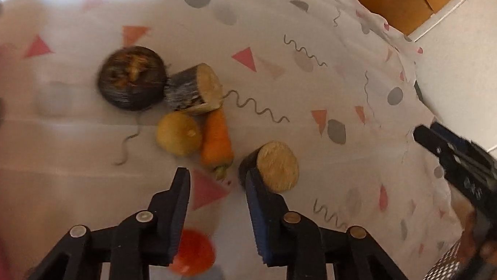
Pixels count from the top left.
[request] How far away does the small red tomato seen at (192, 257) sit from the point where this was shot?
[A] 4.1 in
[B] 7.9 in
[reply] [A] 4.1 in
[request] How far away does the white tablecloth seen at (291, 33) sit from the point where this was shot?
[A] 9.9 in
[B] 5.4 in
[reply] [A] 9.9 in
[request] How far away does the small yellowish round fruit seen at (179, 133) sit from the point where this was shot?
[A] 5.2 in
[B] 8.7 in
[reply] [A] 5.2 in
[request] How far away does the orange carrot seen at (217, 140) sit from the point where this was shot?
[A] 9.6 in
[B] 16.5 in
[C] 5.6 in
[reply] [C] 5.6 in
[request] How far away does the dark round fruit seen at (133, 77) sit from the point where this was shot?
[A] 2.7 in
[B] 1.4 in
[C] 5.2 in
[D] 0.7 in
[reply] [C] 5.2 in
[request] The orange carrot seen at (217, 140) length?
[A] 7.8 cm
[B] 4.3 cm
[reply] [B] 4.3 cm
